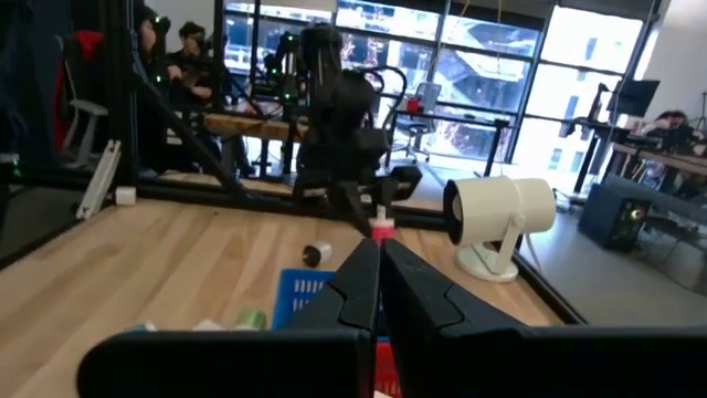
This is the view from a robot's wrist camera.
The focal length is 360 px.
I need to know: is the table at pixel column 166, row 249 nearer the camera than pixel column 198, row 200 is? yes
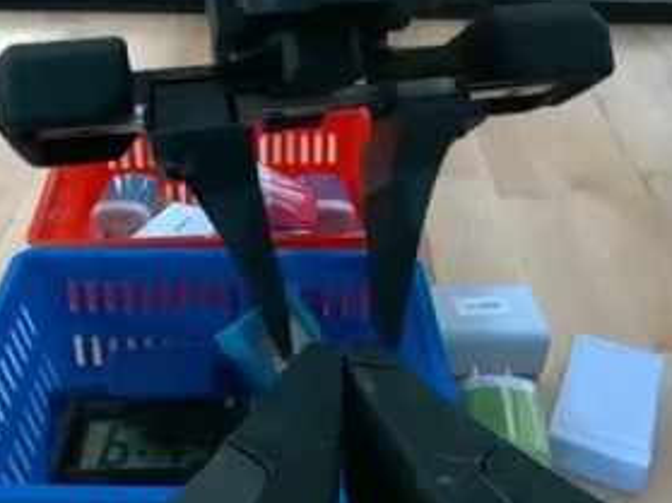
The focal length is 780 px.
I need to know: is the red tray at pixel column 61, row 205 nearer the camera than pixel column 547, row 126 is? yes
